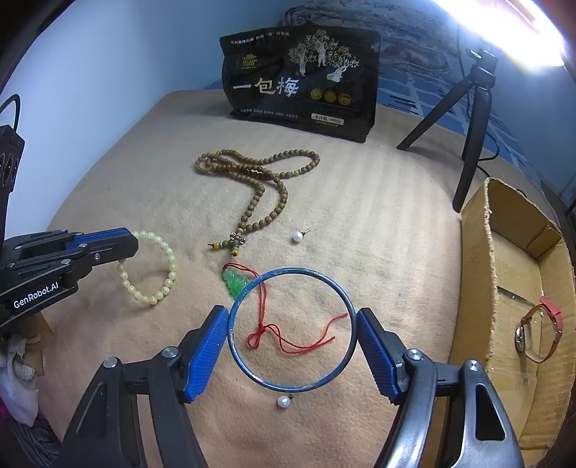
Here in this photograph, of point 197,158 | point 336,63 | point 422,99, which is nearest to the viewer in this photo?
point 336,63

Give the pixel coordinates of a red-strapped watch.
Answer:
(540,331)

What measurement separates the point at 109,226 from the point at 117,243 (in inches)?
6.01

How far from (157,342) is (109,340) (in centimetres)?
6.8

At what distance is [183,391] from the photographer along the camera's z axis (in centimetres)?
5.7

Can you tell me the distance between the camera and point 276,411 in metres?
0.125

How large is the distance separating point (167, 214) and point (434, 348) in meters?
0.293

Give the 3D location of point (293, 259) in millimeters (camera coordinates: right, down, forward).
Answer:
(3, 7, 185)

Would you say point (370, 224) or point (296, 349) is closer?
point (296, 349)

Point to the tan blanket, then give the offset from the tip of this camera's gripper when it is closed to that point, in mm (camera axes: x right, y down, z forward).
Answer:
(378, 234), offset (80, -51, 62)

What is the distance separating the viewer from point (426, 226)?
0.636 ft

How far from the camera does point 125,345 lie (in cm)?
14.9

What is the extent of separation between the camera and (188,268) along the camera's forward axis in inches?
7.31

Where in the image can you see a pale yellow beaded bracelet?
(149, 268)

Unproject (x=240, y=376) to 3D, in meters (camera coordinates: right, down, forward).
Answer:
(-0.036, 0.092, 0.139)

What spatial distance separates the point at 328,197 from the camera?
217 mm

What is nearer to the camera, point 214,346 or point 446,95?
point 214,346

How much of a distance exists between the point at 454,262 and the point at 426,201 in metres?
0.078

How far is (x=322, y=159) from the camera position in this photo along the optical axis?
9.81 inches

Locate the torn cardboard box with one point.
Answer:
[504,252]

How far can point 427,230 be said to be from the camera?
191 millimetres

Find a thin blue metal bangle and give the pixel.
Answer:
(230, 317)
